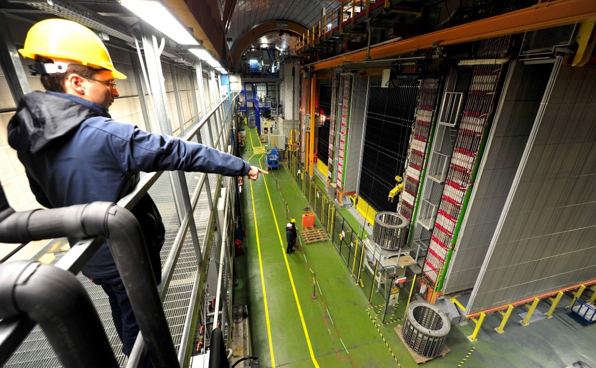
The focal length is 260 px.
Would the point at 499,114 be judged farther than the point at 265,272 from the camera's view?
No

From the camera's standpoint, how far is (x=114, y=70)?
1946mm

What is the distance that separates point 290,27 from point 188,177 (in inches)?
934

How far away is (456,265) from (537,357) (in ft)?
9.42

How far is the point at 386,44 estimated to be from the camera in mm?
7914

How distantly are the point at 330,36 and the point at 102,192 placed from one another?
10.7 m

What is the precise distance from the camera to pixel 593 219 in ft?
23.4

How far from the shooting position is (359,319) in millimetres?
7801

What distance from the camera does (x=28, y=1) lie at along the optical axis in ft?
6.88

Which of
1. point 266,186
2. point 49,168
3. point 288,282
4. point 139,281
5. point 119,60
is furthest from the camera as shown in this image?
point 266,186

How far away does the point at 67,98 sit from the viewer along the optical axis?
151 cm

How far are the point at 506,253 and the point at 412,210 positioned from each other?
2582 mm

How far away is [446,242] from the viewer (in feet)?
23.1

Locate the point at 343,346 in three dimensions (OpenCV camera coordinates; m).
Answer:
(1.22, 4.39, 7.03)

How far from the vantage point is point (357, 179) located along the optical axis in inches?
533

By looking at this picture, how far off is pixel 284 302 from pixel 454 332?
4.99 m

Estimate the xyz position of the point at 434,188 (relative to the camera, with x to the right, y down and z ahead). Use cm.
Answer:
(405, 12, 771)

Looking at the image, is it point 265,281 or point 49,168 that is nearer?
point 49,168

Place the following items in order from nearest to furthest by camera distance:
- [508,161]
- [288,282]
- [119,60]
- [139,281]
[139,281] → [119,60] → [508,161] → [288,282]

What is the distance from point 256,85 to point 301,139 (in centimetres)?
2629

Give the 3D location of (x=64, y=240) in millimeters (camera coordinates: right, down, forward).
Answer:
(-2518, 610, 2807)

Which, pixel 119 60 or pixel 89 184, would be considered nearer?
pixel 89 184

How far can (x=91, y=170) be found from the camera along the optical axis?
1.58m
